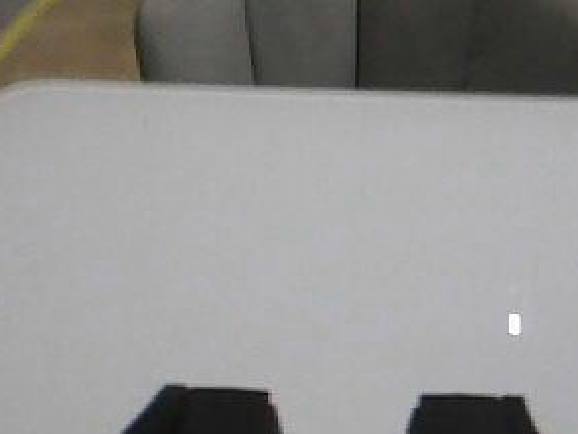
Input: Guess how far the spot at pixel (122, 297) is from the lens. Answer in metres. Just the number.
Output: 0.623
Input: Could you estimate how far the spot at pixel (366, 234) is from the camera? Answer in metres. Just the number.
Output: 0.676
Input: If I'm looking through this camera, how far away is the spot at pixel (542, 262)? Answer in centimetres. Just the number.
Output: 64.1
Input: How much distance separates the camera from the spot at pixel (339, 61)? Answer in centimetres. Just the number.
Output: 111.1
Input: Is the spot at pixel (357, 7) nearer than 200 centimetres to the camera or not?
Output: yep
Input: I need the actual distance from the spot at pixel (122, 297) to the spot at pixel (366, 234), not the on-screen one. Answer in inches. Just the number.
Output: 6.6
